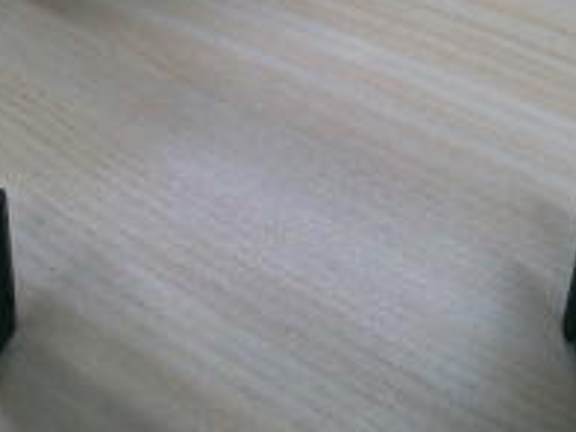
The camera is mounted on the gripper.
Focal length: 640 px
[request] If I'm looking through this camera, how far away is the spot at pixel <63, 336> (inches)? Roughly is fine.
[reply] Roughly 4in from the viewpoint.
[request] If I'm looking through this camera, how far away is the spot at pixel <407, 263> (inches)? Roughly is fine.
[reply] Roughly 4in from the viewpoint.
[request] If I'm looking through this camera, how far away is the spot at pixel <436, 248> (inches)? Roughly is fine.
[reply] Roughly 4in from the viewpoint.
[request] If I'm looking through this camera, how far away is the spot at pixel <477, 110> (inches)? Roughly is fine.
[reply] Roughly 5in from the viewpoint.
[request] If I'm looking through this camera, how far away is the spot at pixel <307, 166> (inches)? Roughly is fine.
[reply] Roughly 5in from the viewpoint.
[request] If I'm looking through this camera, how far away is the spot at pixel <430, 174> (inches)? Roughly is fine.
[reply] Roughly 5in from the viewpoint.
